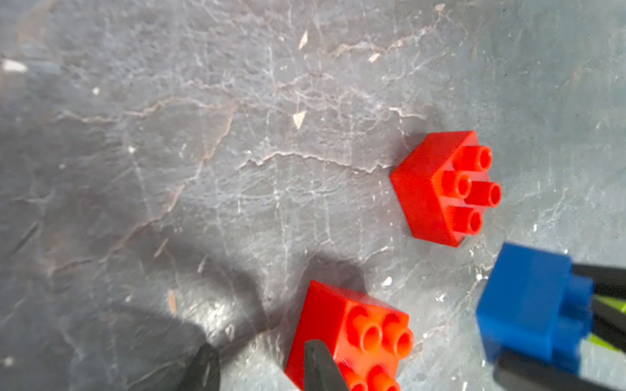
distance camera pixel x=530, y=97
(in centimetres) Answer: roughly 20.8 cm
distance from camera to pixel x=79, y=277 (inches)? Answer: roughly 2.8 in
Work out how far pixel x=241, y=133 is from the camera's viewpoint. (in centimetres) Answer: roughly 9.5 cm
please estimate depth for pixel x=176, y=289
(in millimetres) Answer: roughly 87 mm
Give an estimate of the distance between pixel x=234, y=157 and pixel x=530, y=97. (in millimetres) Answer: roughly 191 mm
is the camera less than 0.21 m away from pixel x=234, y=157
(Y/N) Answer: Y
